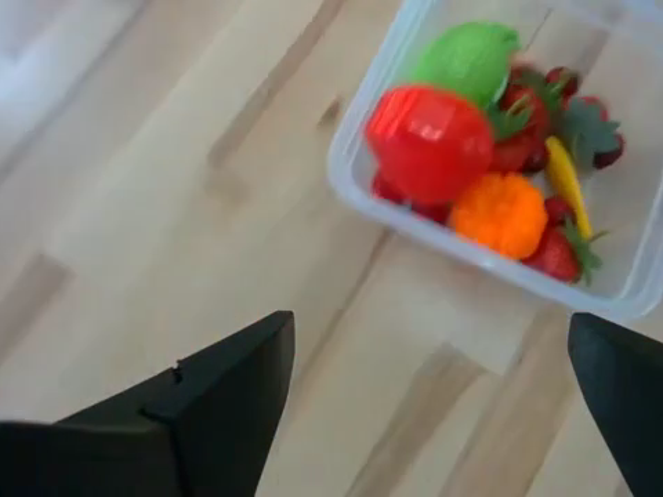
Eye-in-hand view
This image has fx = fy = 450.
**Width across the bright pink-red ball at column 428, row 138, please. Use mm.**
55 millimeters

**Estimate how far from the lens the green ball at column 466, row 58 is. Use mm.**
243 millimeters

